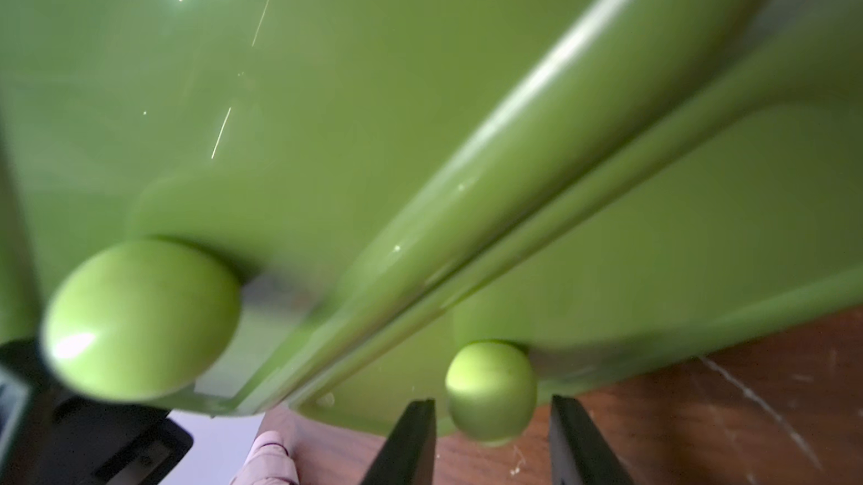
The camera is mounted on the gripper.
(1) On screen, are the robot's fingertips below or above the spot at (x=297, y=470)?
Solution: above
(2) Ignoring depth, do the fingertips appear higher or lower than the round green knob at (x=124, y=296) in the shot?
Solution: lower
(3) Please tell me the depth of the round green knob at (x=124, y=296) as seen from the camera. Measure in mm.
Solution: about 51 mm
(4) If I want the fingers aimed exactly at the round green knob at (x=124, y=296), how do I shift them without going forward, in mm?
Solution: 47 mm to the left / 55 mm up
